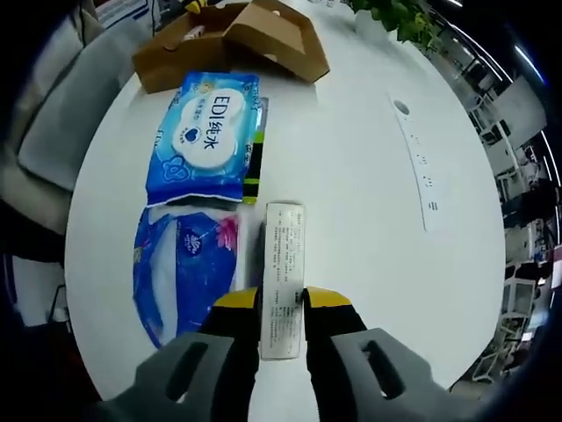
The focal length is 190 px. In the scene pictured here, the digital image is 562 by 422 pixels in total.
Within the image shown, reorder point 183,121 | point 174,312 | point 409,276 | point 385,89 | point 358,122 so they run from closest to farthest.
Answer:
1. point 174,312
2. point 183,121
3. point 409,276
4. point 358,122
5. point 385,89

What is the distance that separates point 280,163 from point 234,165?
61 millimetres

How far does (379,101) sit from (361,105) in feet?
0.20

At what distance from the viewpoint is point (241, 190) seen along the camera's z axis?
0.521 ft

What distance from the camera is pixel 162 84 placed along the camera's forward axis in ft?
0.68

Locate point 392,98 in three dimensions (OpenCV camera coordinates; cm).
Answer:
(23.3, -23.2, 28.8)

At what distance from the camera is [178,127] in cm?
16.7

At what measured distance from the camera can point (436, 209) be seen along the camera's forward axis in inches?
8.95

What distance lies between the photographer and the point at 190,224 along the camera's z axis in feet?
0.41

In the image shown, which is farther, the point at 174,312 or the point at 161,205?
the point at 161,205

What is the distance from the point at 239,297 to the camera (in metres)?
0.10

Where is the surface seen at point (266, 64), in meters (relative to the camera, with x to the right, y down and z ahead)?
(-0.027, -0.258, 0.260)

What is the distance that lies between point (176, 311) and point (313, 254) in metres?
0.14

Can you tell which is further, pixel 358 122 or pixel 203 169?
pixel 358 122

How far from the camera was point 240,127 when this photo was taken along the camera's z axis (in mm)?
176

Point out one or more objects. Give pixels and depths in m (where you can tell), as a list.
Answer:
- white power strip [420, 167]: 0.244 m
- shoe box [232, 40]
- table [369, 194]: 0.213 m
- narrow white printed carton [282, 264]: 0.118 m
- blue wet wipes pack [206, 136]: 0.168 m
- pink flower [228, 233]: 0.144 m

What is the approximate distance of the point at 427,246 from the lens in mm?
207

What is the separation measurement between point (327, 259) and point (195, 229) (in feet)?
0.43
